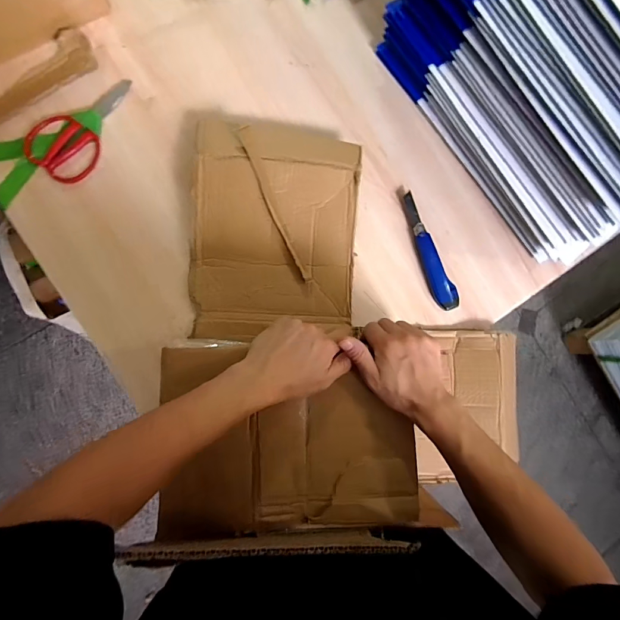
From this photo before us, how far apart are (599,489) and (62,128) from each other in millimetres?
2030

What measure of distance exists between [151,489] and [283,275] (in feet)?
1.154

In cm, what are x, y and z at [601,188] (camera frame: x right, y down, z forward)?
(39.4, -16.4, 49.1)

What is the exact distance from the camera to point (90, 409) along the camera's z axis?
126.4 cm

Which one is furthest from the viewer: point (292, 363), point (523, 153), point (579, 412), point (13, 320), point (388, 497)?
point (579, 412)

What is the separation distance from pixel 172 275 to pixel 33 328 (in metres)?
1.017

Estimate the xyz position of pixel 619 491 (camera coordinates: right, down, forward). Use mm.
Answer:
(1257, 738, 1452)

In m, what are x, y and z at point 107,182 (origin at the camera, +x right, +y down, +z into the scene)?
(-0.308, -0.193, 0.563)

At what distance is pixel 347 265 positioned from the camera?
595 mm

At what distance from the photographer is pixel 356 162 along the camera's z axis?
0.572 metres

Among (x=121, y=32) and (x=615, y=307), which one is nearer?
(x=121, y=32)

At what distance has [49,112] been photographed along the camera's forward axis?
22.07 inches

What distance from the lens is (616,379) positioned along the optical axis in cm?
134.1

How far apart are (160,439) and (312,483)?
0.195 m

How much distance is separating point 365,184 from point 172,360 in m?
0.415

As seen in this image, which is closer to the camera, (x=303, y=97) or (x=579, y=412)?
(x=303, y=97)

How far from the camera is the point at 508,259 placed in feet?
2.127

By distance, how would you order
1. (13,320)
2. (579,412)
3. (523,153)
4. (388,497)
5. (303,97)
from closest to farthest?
(388,497) → (523,153) → (303,97) → (13,320) → (579,412)

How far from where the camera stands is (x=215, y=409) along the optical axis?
352mm

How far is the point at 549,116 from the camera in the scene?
48.8 cm

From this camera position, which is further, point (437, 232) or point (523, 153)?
point (437, 232)

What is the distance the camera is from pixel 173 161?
578mm

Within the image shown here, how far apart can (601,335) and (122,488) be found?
1606mm
